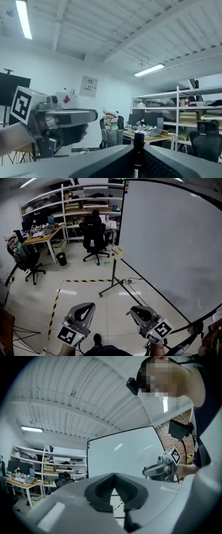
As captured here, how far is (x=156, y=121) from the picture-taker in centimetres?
245.8

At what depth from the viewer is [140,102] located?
12.650ft

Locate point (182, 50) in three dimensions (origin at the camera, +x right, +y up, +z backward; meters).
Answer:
(1.758, 0.994, -2.358)

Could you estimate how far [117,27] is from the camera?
85.60 inches

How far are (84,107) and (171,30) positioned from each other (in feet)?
9.267

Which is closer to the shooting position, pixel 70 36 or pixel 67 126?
pixel 67 126

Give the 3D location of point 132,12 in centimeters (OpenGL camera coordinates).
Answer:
(31.5, 132.2, -171.9)

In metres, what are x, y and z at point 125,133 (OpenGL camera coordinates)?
(0.292, -1.017, -2.427)

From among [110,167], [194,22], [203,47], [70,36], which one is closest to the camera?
[110,167]

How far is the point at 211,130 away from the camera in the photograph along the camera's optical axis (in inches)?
38.10

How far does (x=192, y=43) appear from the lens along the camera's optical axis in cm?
200.2

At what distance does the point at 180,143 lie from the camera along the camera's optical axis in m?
2.214

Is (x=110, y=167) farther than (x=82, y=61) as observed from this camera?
No

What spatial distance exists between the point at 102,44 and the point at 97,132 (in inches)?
95.58

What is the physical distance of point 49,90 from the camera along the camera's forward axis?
2.938 meters

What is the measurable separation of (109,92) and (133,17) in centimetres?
227.5

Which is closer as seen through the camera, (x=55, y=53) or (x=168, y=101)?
(x=55, y=53)

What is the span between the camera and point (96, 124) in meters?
3.210

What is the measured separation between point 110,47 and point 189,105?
2.487 meters

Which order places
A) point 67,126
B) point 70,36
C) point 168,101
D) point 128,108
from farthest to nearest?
point 168,101, point 128,108, point 70,36, point 67,126

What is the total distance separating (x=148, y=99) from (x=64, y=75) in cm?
289.3

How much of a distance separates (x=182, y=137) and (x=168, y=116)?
2.405 meters

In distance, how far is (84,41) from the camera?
2864 mm
